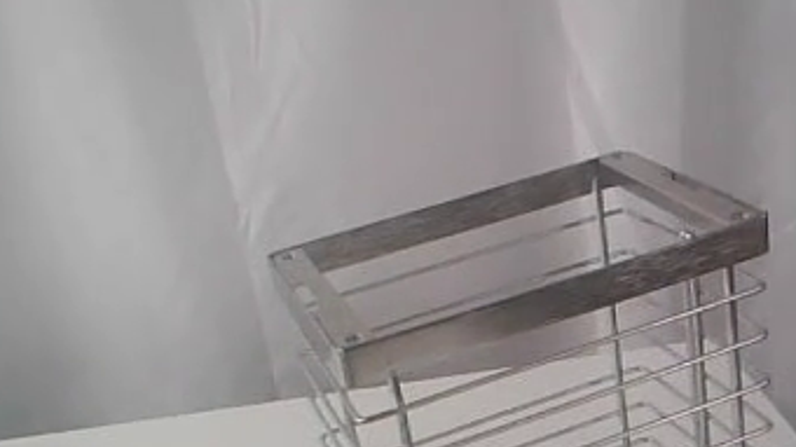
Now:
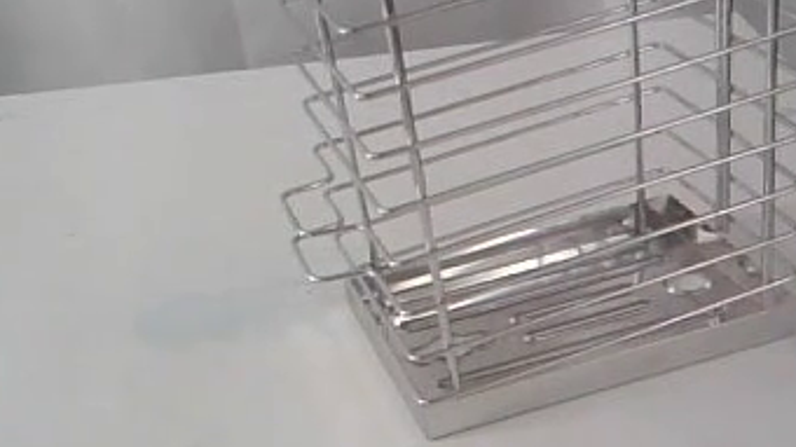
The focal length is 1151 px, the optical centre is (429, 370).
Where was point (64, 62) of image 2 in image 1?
[109, 388]
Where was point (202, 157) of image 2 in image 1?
out of view
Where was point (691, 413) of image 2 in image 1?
out of view
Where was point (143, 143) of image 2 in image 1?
out of view
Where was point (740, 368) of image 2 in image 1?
out of view
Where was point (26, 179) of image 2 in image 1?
out of view
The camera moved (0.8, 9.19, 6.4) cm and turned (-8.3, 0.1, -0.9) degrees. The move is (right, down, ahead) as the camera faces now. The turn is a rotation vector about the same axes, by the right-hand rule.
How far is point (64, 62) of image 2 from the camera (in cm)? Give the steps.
In image 1: (109, 388)
Lens distortion: small
Corrected for the turn = (109, 388) rotated by (8.3, -0.1, 0.9) degrees = (105, 215)
Parallax in y = 215 - 62 = 153 px
Pixels from centre = 215 - 370 = -155 px
Depth = (focal length * move down - pixels from centre * move ahead) / parallax = (1151 * 9.19 - (-155) * 6.4) / 153 = (10577.69 - (-992)) / 153 = 11569.69 / 153 = 75.6 cm
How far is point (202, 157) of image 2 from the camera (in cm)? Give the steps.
In image 1: out of view, so can't triangulate
Depth by eye ~ 64.9 cm
